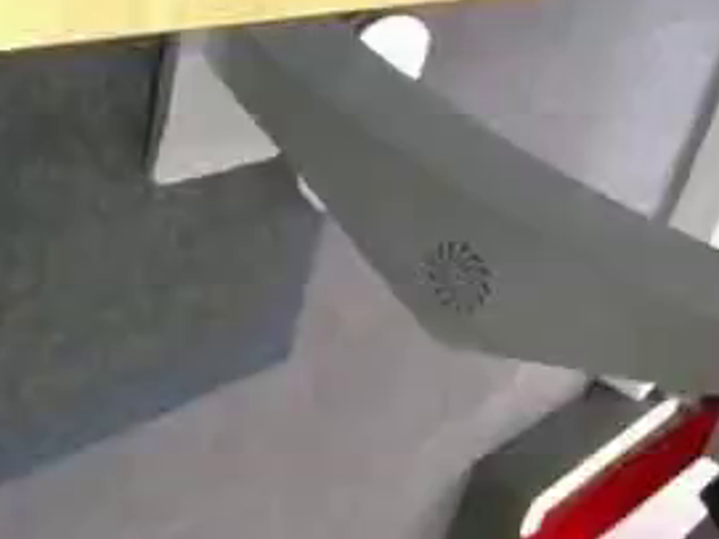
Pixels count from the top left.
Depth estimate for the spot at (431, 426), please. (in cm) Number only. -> 300.8
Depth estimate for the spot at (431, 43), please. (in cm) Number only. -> 191.0
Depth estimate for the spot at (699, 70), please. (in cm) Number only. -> 308.4
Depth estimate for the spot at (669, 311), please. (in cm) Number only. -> 122.5
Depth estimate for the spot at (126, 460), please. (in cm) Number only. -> 198.6
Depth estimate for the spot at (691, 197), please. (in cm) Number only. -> 348.3
